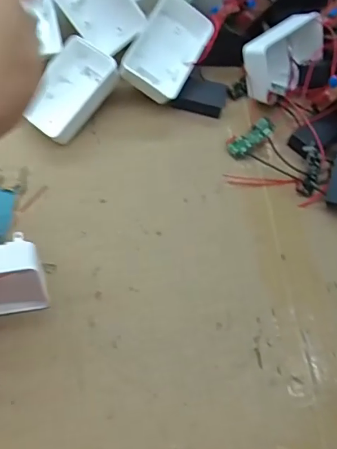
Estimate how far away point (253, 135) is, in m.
0.40
